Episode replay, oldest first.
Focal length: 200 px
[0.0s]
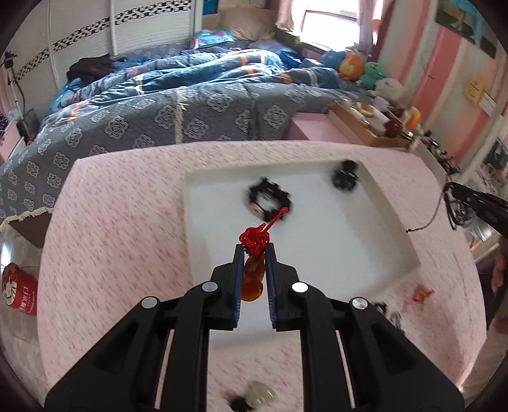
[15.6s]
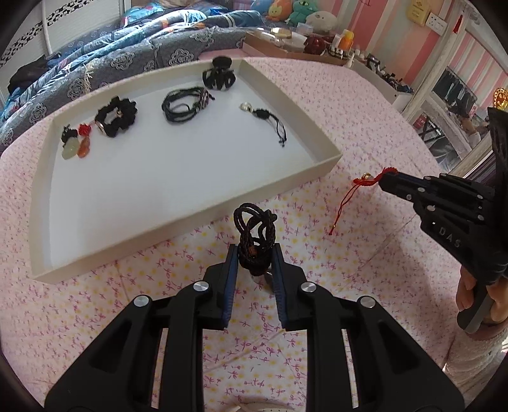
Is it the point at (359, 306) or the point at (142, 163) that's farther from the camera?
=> point at (142, 163)
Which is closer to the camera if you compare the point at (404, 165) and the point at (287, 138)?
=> point at (287, 138)
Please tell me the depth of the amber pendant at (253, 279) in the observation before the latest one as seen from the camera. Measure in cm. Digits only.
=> 11.0
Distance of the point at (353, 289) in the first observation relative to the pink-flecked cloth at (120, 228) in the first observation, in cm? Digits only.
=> 34.4
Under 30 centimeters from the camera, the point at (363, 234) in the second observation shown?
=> yep
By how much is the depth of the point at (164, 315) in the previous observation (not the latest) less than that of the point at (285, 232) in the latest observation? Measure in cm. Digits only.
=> 11.4
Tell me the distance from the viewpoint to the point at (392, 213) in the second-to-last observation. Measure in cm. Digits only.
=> 28.3
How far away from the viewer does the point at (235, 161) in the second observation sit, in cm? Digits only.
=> 20.0
